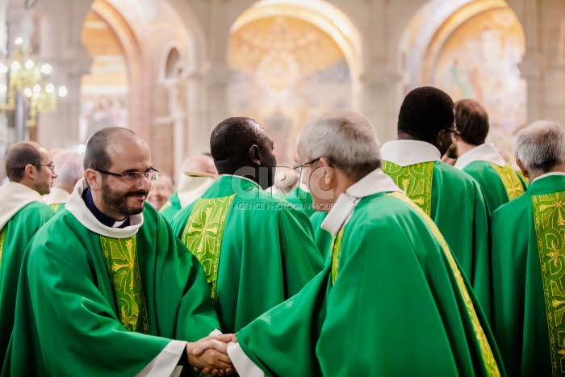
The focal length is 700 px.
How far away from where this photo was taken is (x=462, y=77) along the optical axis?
61.4 feet

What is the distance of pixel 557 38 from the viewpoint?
15.5 m

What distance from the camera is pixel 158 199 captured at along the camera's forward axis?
24.4 feet

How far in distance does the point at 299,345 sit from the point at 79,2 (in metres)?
13.4

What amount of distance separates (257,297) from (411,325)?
123cm

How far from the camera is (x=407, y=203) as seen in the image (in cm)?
269

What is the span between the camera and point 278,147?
1781 cm

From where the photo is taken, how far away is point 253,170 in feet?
12.2

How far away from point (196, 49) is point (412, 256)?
13879 millimetres

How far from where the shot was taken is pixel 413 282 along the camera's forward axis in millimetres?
2486

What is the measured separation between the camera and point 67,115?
14438mm

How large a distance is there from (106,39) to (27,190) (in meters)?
14.1

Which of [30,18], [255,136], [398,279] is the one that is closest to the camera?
[398,279]

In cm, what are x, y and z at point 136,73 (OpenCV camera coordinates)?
(-387, -305, 1848)

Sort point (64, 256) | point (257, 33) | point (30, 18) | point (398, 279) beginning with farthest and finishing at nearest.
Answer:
point (257, 33)
point (30, 18)
point (64, 256)
point (398, 279)

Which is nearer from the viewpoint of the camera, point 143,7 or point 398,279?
point 398,279

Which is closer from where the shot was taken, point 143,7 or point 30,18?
point 30,18

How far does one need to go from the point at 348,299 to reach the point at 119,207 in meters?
1.30

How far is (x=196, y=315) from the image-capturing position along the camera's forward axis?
335 cm

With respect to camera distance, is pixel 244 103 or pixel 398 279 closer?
pixel 398 279

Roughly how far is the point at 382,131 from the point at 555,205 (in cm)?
1266

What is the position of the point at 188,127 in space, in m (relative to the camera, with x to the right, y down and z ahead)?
(-2.26, -1.45, 16.70)

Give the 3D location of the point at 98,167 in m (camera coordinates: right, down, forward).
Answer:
(-0.87, -0.10, 3.30)
